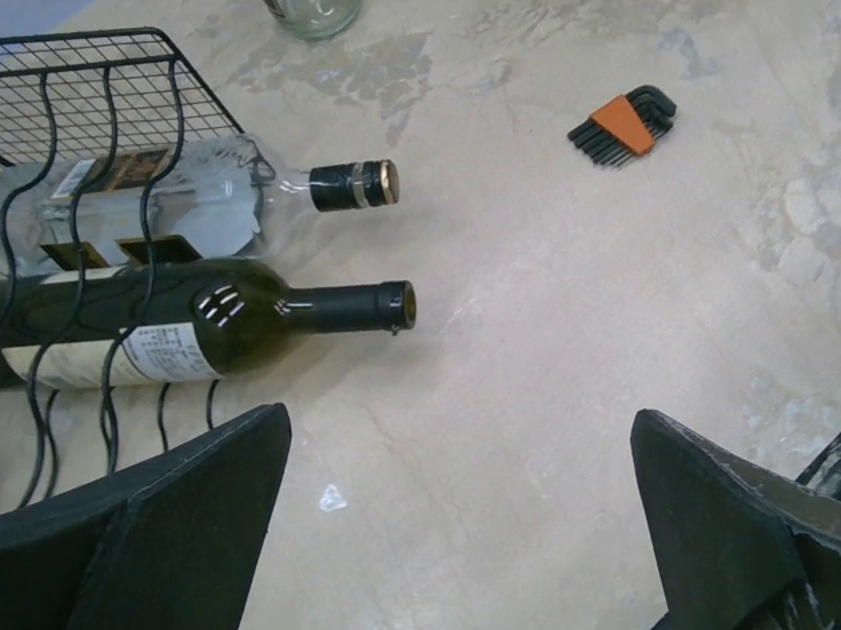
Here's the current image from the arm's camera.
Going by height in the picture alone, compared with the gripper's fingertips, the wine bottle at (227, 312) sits higher.
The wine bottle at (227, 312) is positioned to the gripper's left.
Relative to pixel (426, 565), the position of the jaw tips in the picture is higher.
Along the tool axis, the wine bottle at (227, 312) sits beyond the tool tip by 145 millimetres.
